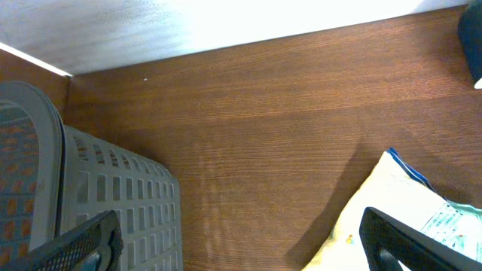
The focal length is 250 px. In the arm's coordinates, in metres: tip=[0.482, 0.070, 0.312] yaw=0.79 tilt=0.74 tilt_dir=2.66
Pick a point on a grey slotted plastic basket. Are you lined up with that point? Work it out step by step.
Grey slotted plastic basket: at (116, 181)
Where the gripper would land if it went straight down: (291, 203)
Error right in the image ≈ -0.188 m
Error up in the image ≈ 0.025 m
Image right, in the arm's axes = (cos(yaw), sin(yaw)) = (cos(0.79), sin(0.79)) = (0.704, 0.710)
Image up, in the arm's axes = (-sin(yaw), cos(yaw)) = (-0.710, 0.704)
Move = error right × image right + error up × image up = -0.188 × (0.704, 0.710) + 0.025 × (-0.710, 0.704) = (-0.150, -0.116) m
New position = tip + move = (0.482, 0.070) + (-0.150, -0.116) = (0.332, -0.046) m
Length of the move = √((-0.150)² + (-0.116)²) = 0.190 m
Lined up (within 0.02 m)? 0.190 ≥ 0.02, so no
